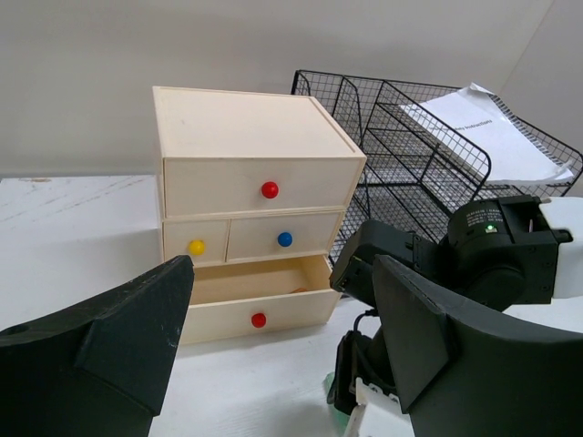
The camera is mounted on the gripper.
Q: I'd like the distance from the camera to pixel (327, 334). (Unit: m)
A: Pixel (327, 334) sits about 0.507 m away.
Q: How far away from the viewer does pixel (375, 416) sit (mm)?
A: Approximately 264 mm.
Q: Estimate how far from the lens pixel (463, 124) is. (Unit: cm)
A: That's 63.2 cm.
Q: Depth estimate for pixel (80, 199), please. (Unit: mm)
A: It's about 606 mm away.
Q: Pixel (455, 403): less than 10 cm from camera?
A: yes
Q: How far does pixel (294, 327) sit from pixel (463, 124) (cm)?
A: It comes to 46.0 cm.
